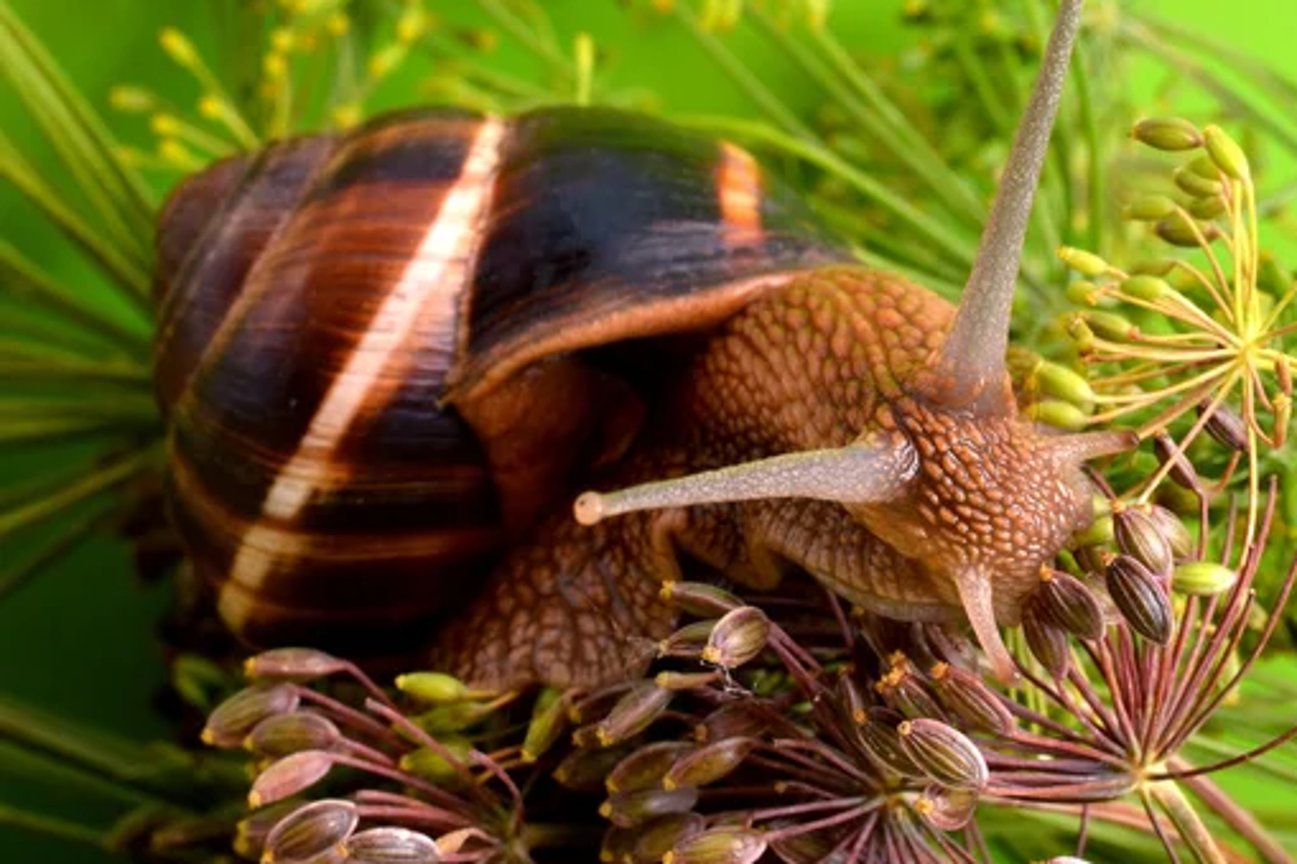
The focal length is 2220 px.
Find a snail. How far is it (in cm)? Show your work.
Location: (584, 391)
Edge pixels: (156, 375), (1127, 437)
Apparent size = sqrt((1127 - 156)^2 + (437 - 375)^2) = 973 px
True size ≈ 4.5 cm
Depth = focal length * true size / apparent size = 2220 * 4.5 / 973 = 10.3 cm
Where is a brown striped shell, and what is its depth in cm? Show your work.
Location: (426, 345)
Edge pixels: (177, 523), (727, 146)
Apparent size = sqrt((727 - 177)^2 + (523 - 146)^2) = 667 px
True size ≈ 3.1 cm
Depth = focal length * true size / apparent size = 2220 * 3.1 / 667 = 10.3 cm
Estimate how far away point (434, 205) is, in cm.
10.3
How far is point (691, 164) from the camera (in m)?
0.105
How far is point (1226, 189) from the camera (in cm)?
8.7
